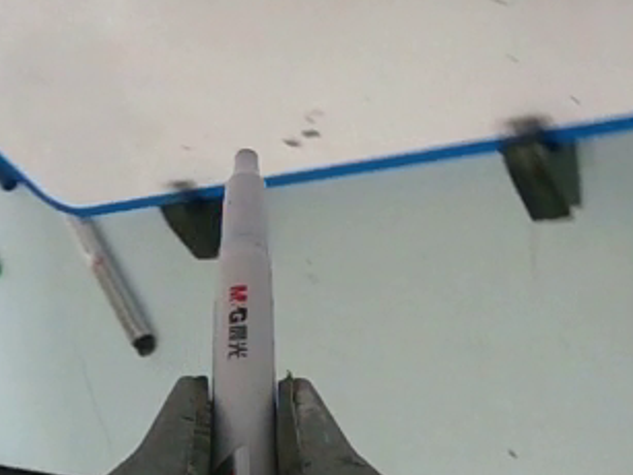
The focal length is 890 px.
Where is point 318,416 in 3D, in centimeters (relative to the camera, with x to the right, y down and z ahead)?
(0.0, 2.5, 12.2)

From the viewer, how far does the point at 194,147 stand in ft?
1.11

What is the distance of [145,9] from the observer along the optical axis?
0.945ft

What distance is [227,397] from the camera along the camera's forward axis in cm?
12.6

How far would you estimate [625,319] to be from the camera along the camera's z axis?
11.18 inches

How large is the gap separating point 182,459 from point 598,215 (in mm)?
215

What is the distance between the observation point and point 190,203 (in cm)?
36.3

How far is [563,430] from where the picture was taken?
0.30 metres

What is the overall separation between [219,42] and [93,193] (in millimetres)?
130

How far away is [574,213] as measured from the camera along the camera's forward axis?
0.960 feet

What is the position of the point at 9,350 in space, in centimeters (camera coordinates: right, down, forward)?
(-17.8, 6.5, 49.7)

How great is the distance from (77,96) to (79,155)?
0.04 metres

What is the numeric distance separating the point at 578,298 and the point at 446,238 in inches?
2.03

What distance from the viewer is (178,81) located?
1.025 ft

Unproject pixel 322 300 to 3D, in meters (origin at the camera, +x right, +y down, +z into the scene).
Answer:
(0.002, 0.026, 0.356)

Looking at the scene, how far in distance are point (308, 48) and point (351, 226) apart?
0.285 ft

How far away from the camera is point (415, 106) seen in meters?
0.28
